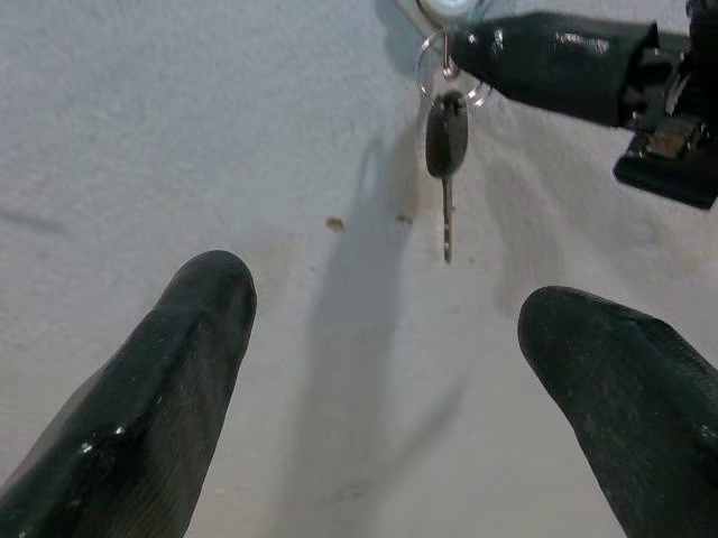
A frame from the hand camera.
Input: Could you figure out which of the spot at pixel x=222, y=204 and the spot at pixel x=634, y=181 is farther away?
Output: the spot at pixel x=222, y=204
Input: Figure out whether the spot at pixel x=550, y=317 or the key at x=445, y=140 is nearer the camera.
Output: the spot at pixel x=550, y=317
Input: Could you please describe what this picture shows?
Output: A key with a dark head hangs on a metal ring from a black tapered tool or finger in front of a pale surface, with two dark gripper fingers in the foreground.
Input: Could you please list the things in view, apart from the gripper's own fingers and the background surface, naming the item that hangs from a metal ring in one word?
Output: Key
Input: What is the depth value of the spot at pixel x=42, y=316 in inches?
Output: 7.8 in
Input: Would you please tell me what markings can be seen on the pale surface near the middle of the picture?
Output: Small brownish spots
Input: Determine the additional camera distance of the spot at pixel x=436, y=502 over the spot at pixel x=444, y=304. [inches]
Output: 2.6 in
